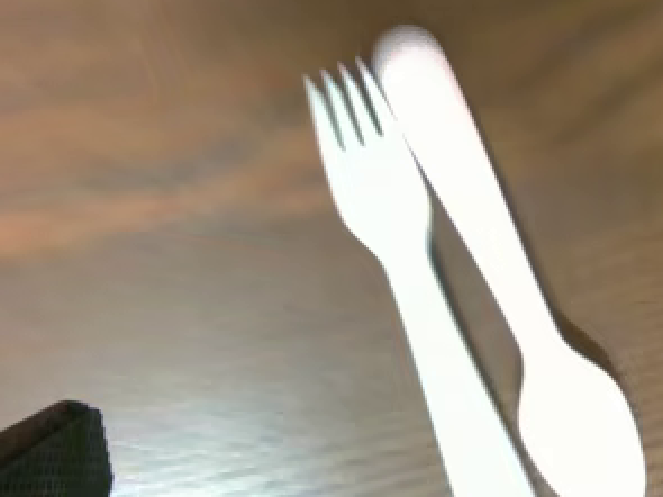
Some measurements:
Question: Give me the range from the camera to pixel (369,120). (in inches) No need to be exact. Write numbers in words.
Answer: Nine inches

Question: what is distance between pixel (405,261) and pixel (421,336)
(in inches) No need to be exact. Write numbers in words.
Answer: One inch

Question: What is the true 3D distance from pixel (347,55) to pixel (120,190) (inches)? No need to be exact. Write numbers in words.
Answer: Three inches

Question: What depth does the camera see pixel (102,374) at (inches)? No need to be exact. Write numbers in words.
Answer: Nine inches

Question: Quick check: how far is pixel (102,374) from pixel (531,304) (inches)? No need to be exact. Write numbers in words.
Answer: Five inches

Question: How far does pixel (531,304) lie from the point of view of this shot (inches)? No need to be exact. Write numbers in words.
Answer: Nine inches

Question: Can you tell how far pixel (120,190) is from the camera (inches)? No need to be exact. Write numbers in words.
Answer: Nine inches

